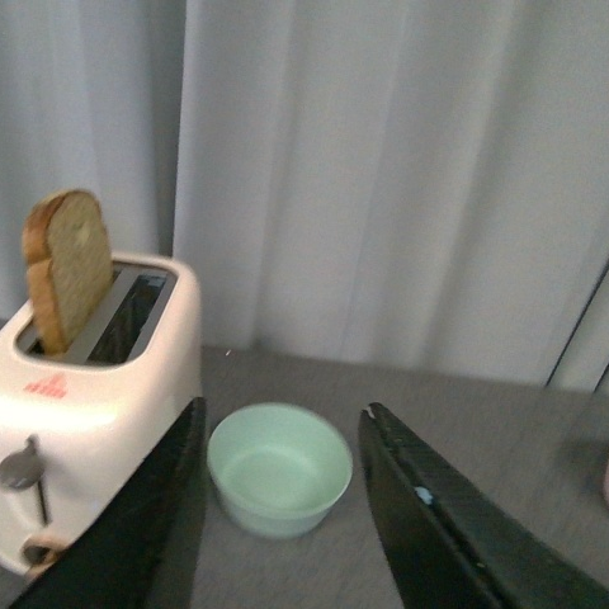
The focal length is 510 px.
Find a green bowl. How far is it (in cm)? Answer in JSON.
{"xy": [279, 463], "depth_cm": 46.1}
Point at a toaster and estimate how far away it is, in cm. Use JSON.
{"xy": [56, 430], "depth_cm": 27.9}
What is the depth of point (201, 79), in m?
0.454
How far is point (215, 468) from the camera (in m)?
0.413
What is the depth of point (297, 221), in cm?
53.6
